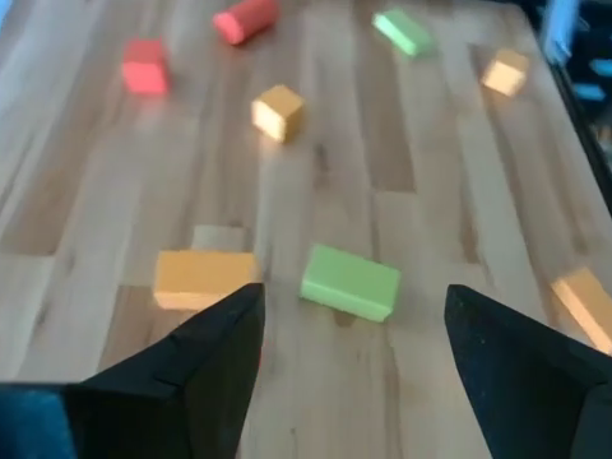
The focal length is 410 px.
> Depth estimate for pixel <83, 244>, please. Give it in inches. Answer in JSON.
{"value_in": 11.4}
> Quick sanity check: pixel <100, 348> more than 4.3 inches out from the camera? Answer in JSON.
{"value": true}
> Answer this for the image: pixel <142, 93> closer to the camera than pixel <32, 301>? Answer in JSON.
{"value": false}
> How far is pixel <393, 287> from me, looking through this camera (inches)? Answer in JSON.
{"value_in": 10.5}
> What's the z-distance of pixel <172, 292> from the camera (inches)? Answer in JSON.
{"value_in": 10.0}
> How far apart are pixel <32, 301> and pixel <393, 287> in real space, point to point (inches)? Answer in JSON.
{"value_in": 9.1}
